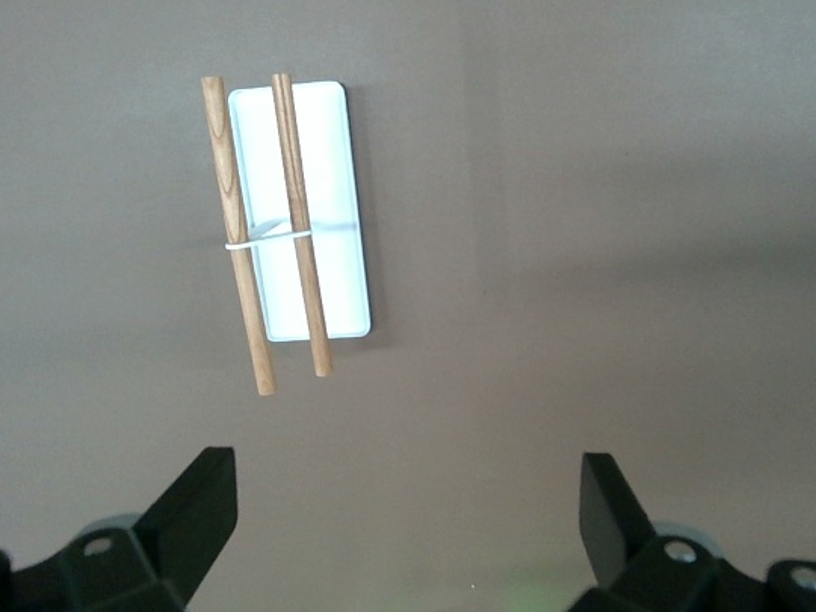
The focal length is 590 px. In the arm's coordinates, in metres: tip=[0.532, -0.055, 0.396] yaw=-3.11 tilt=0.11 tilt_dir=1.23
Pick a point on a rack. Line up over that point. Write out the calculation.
Rack: pixel (293, 221)
Spot straight below the gripper: (452, 250)
Offset right in the picture ~ -0.118 m
Offset up in the picture ~ 0.042 m
Picture right, in the arm's axes = (cos(yaw), sin(yaw)) = (cos(-3.11), sin(-3.11)) = (-1.000, -0.032)
Picture up, in the arm's axes = (-sin(yaw), cos(yaw)) = (0.032, -1.000)
Move = offset right * picture right + offset up * picture up = -0.118 * (-1.000, -0.032) + 0.042 * (0.032, -1.000) = (0.119, -0.038) m
New position = tip + move = (0.532, -0.055) + (0.119, -0.038) = (0.651, -0.093) m
Length of the move = sqrt(0.119**2 + (-0.038)**2) = 0.125 m
Lined up before moving (within 0.02 m)? 0.125 >= 0.02, so no
